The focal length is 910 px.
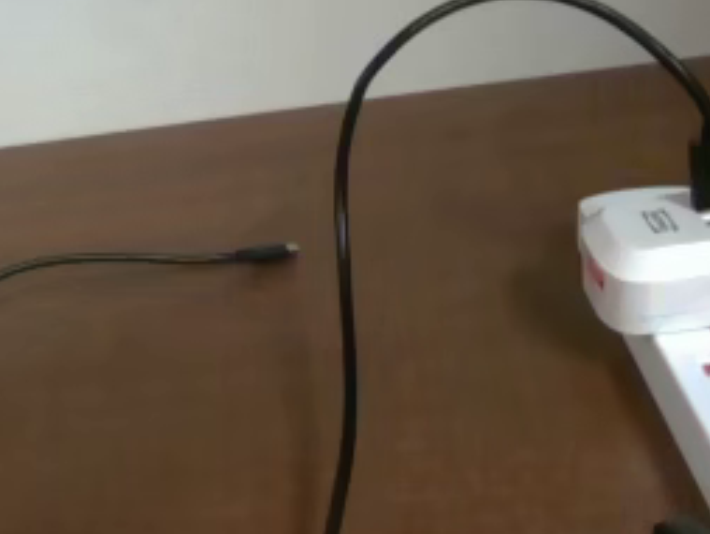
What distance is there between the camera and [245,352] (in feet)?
1.32

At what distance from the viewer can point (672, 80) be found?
60.7 cm

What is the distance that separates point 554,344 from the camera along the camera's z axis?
396 millimetres

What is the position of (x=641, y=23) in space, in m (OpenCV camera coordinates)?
(0.181, -0.157, 0.615)

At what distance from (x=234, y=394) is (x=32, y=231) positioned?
202mm

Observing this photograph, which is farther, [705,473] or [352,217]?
[352,217]

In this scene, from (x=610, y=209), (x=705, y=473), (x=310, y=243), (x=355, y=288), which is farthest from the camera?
(x=310, y=243)

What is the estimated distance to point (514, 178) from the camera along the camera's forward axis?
1.697ft

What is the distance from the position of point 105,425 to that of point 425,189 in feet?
0.75

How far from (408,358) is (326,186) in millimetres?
159

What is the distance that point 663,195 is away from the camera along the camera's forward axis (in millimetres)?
371

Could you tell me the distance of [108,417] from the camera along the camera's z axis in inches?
14.65

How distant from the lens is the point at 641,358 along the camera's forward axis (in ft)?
1.20

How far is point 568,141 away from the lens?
21.58 inches

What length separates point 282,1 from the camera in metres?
0.58

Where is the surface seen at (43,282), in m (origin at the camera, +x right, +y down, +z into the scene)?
(-0.164, 0.008, 0.462)

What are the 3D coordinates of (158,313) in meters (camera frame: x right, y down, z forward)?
(-0.095, 0.022, 0.433)

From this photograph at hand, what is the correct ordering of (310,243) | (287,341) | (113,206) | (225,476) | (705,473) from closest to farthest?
1. (705,473)
2. (225,476)
3. (287,341)
4. (310,243)
5. (113,206)

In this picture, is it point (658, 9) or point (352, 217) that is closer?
point (352, 217)

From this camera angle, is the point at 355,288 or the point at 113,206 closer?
the point at 355,288

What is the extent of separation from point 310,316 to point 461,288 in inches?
2.79

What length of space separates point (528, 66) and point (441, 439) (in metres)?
0.35

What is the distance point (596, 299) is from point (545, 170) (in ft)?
0.56
